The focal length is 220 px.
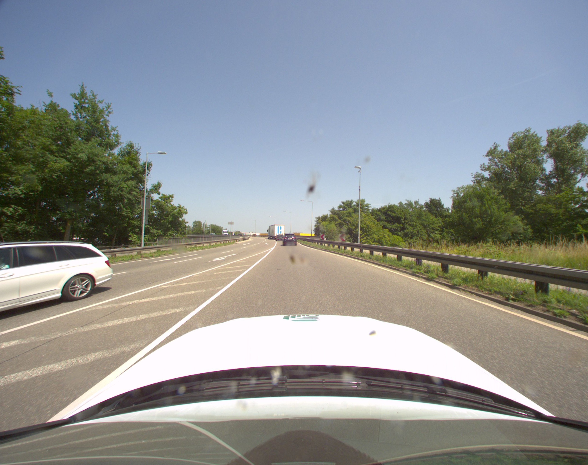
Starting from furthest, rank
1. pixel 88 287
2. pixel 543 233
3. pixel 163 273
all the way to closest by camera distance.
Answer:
pixel 543 233 → pixel 163 273 → pixel 88 287

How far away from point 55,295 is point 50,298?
0.08 meters

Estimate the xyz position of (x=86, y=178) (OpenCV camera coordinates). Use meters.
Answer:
(-13.60, -3.36, 14.16)

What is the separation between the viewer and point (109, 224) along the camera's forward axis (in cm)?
2005

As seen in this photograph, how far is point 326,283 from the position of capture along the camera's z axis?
260 inches

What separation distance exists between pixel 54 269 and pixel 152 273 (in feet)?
13.5

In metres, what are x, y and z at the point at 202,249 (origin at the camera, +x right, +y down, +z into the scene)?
(-10.04, 1.87, 23.17)

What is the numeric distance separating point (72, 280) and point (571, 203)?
49.6m

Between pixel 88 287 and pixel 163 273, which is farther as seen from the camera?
pixel 163 273

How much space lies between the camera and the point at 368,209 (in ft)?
154

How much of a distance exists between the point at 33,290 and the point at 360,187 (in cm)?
2214

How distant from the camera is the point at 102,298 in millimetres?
5478

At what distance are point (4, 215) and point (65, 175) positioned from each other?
722 centimetres

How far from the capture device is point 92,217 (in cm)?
1749

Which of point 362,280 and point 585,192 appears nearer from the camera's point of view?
point 362,280

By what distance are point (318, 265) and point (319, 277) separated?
293 cm

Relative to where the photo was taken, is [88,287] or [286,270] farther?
[286,270]

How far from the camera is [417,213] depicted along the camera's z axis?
46.0m

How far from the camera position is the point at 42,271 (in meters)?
4.65

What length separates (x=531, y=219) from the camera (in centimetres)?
3912

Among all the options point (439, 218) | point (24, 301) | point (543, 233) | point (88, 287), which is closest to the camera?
point (24, 301)

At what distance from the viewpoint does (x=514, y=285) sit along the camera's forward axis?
516 cm

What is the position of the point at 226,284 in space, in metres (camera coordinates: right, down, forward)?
(-2.19, 1.62, 6.77)
